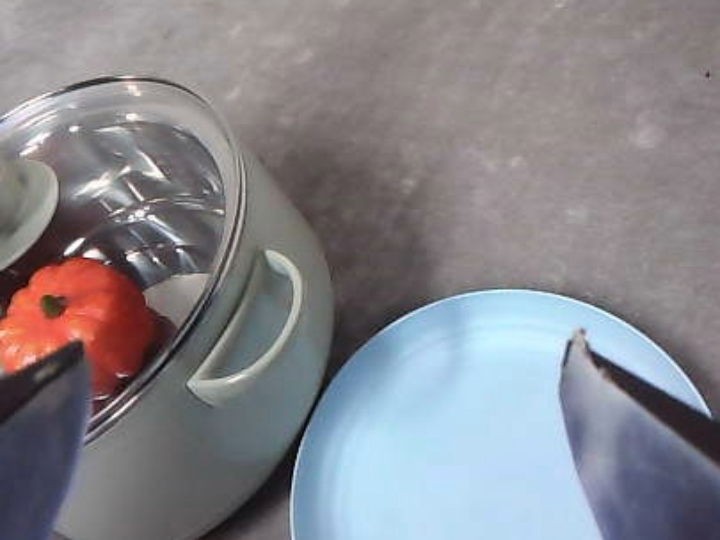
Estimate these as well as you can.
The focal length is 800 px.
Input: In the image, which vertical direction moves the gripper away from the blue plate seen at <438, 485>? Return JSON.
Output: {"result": "up"}
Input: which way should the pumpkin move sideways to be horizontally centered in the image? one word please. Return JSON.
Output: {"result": "right"}
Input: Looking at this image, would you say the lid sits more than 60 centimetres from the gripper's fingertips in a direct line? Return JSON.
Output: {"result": false}
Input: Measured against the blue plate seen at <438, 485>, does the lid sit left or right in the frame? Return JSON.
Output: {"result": "left"}
